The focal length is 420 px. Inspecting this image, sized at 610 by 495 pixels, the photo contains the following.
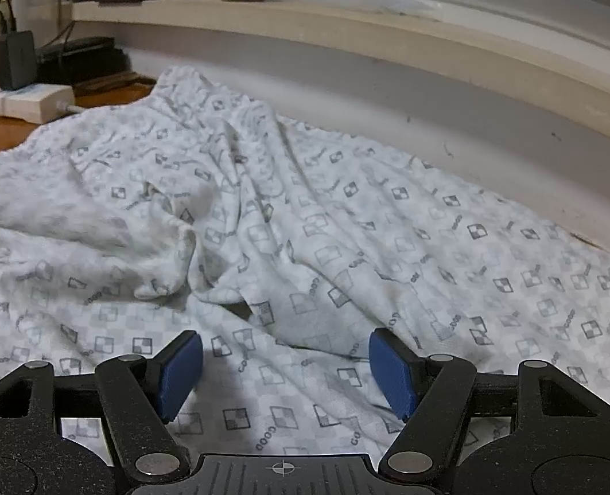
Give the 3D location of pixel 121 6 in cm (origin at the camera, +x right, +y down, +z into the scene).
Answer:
(-22.1, -29.6, 43.7)

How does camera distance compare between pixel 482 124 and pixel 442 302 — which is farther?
pixel 482 124

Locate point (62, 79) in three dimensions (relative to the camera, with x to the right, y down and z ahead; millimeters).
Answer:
(-306, -213, 458)

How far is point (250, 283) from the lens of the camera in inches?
6.86

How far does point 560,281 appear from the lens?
0.20 meters

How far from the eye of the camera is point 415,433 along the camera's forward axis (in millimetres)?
67

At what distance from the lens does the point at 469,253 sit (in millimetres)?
218

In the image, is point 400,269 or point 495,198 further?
point 495,198

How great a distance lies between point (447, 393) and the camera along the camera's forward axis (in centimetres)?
8.0

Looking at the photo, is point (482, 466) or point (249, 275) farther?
point (249, 275)

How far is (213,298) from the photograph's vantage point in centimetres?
17.3

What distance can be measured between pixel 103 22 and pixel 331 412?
0.62m

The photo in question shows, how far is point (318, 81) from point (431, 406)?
33.4cm

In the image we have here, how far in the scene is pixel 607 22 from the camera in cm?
24.0

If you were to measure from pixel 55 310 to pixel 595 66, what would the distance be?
37.7cm

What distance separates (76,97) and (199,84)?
0.18 m

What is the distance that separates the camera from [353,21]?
272 mm

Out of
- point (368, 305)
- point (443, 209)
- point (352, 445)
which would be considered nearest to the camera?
point (352, 445)

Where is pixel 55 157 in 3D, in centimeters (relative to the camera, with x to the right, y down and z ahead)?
(-17.2, -6.2, 26.0)

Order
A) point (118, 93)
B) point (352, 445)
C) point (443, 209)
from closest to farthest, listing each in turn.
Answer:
point (352, 445), point (443, 209), point (118, 93)

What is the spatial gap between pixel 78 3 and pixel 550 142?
2.138 feet

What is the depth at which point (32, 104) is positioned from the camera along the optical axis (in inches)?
14.07

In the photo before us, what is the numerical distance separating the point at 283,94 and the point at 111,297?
0.28m
